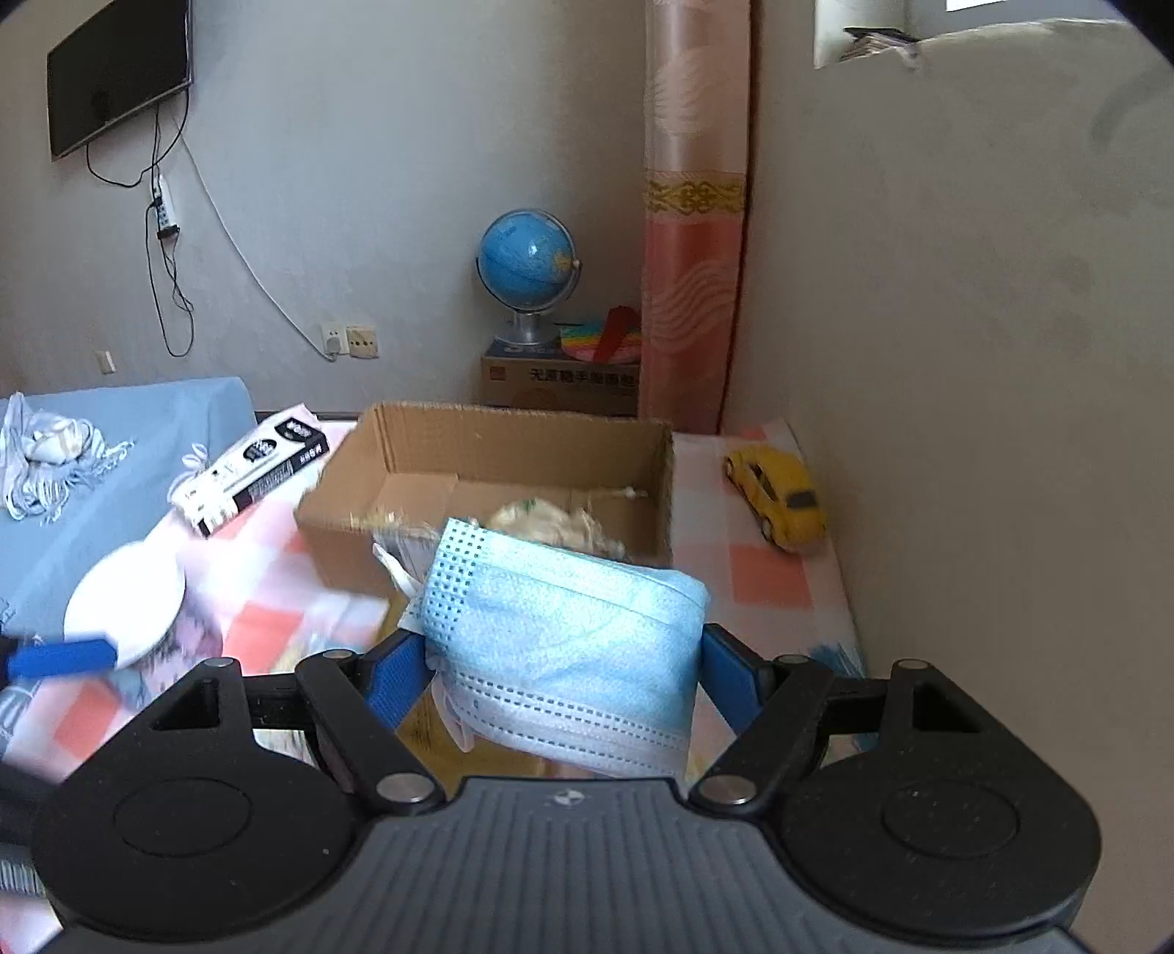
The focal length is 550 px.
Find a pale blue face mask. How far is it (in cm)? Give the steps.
Position in the image: (564, 657)
Endpoints: (420, 621), (696, 685)
Span in the image = sqrt((696 - 420)^2 + (685 - 621)^2) = 283 px
Real span: about 6.3 cm
Depth = focal length * real span / span in the image = 550 * 6.3 / 283 = 12.2 cm
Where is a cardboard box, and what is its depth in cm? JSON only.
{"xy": [430, 465], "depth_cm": 42.4}
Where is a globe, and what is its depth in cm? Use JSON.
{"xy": [527, 263], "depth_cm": 96.3}
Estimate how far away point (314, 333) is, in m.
1.312
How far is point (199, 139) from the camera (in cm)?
95.2
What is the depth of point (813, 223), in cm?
42.7
